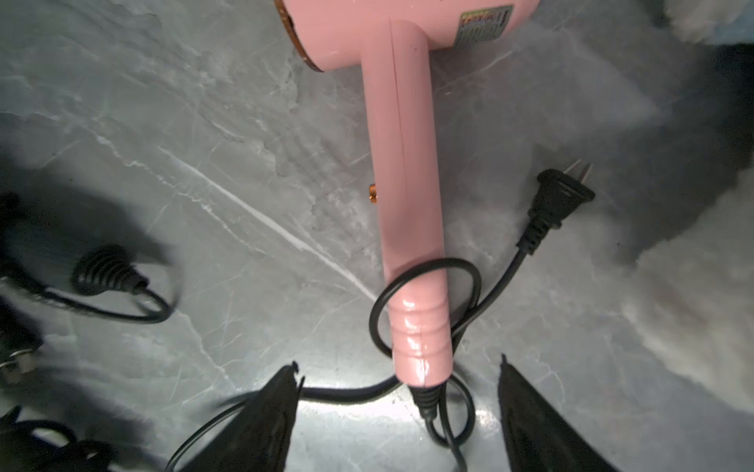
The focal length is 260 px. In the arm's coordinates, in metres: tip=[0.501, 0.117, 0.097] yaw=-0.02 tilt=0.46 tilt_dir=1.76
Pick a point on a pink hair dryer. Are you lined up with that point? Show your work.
Pink hair dryer: pixel (407, 183)
Where the gripper would land: (398, 334)
Offset right in the picture ≈ 0.005 m
Offset up in the picture ≈ 0.071 m
Picture right, in the arm's axes = (cos(yaw), sin(yaw)) = (cos(-0.02), sin(-0.02)) = (1.000, -0.020)
Picture up, in the arm's axes = (-sin(yaw), cos(yaw)) = (0.020, 1.000)
Move = offset right × picture right + offset up × picture up = 0.005 × (1.000, -0.020) + 0.071 × (0.020, 1.000) = (0.006, 0.071) m
Goal = tip + move = (0.501, 0.117) + (0.006, 0.071) = (0.507, 0.188) m
Distance to move = √(0.006² + 0.071²) = 0.071 m
Lined up (within 0.02 m)? 0.071 ≥ 0.02, so no
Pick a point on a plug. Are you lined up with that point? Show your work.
Plug: pixel (558, 195)
Where the gripper would land: (398, 334)
Offset right in the picture ≈ 0.086 m
Offset up in the picture ≈ 0.068 m
Picture right, in the arm's axes = (cos(yaw), sin(yaw)) = (cos(-0.02), sin(-0.02)) = (1.000, -0.020)
Picture up, in the arm's axes = (-sin(yaw), cos(yaw)) = (0.020, 1.000)
Move = offset right × picture right + offset up × picture up = 0.086 × (1.000, -0.020) + 0.068 × (0.020, 1.000) = (0.087, 0.066) m
Goal = tip + move = (0.501, 0.117) + (0.087, 0.066) = (0.588, 0.183) m
Distance to move = √(0.087² + 0.066²) = 0.109 m
Lined up (within 0.02 m)? 0.109 ≥ 0.02, so no
